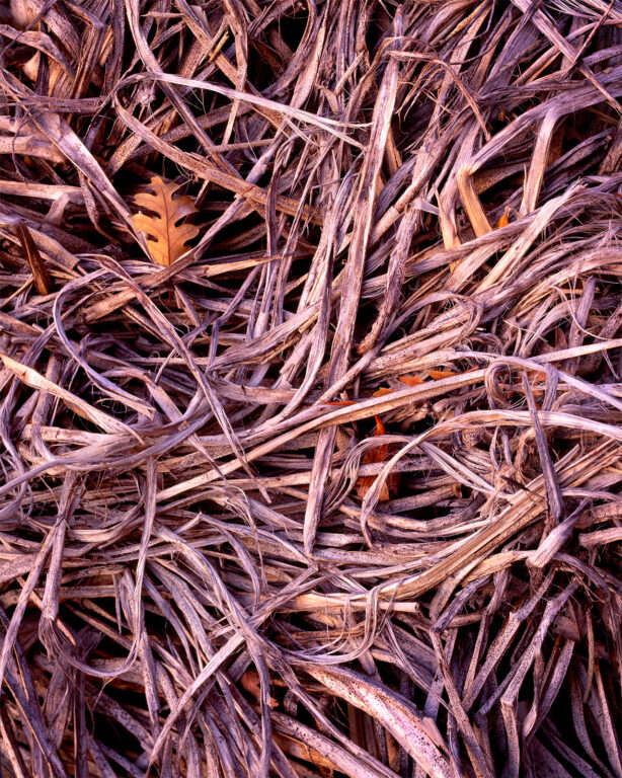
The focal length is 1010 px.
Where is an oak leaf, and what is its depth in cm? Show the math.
Location: (164, 220)
Edge pixels: (157, 175), (171, 263)
Apparent size = sqrt((171 - 157)^2 + (263 - 175)^2) = 89 px
Actual size ≈ 7.2 cm
Depth = focal length * actual size / apparent size = 1010 * 7.2 / 89 = 81.7 cm
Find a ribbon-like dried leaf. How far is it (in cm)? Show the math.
Location: (389, 715)
Edge pixels: (314, 665), (452, 773)
Apparent size = sqrt((452 - 314)^2 + (773 - 665)^2) = 175 px
Actual size ≈ 12.3 cm
Depth = focal length * actual size / apparent size = 1010 * 12.3 / 175 = 71.0 cm
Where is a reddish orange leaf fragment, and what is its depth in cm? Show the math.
Location: (372, 459)
Edge pixels: (378, 500), (379, 416)
Apparent size = sqrt((379 - 378)^2 + (500 - 416)^2) = 84 px
Actual size ≈ 6.5 cm
Depth = focal length * actual size / apparent size = 1010 * 6.5 / 84 = 78.2 cm
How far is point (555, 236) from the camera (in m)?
0.771
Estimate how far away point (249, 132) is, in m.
0.851
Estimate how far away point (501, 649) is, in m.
0.732
